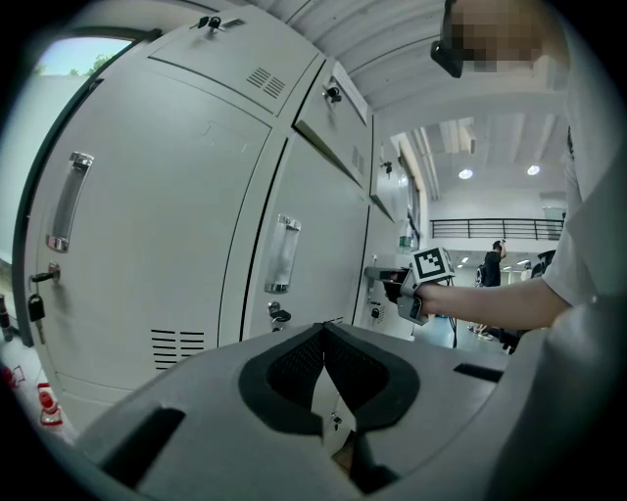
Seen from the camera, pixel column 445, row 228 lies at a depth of 467.9 centimetres.
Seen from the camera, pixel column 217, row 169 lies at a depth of 15.2 centimetres.
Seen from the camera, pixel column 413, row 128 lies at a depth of 108.6 centimetres.
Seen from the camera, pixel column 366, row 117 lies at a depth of 42.3 centimetres.
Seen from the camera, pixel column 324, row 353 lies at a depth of 9.4 centimetres.
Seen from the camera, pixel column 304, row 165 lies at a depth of 23.1 centimetres.
